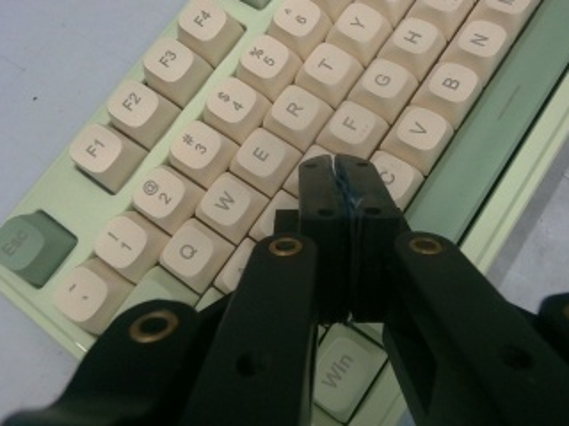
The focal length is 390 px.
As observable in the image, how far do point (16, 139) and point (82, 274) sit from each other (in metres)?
0.11

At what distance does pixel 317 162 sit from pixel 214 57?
59 millimetres

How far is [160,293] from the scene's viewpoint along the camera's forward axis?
117mm

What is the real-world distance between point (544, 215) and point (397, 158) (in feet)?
0.20

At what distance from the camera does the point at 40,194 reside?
138mm

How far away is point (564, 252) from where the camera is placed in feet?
0.41

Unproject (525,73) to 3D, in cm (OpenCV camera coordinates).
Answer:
(7.6, -4.4, 11.5)

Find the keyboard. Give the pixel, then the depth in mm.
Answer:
[290, 116], 125 mm

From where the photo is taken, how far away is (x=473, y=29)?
0.12 meters

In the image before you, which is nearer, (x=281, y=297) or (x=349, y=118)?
(x=281, y=297)

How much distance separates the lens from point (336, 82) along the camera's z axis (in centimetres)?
12.6

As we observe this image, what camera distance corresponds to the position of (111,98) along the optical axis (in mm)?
132

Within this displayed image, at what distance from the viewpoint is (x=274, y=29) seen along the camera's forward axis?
0.13 meters

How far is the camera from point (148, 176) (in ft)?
0.41

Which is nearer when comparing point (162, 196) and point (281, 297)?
point (281, 297)

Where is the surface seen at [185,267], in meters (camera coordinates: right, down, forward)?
(-0.029, 0.016, 0.118)

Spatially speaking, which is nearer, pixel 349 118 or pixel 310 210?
pixel 310 210
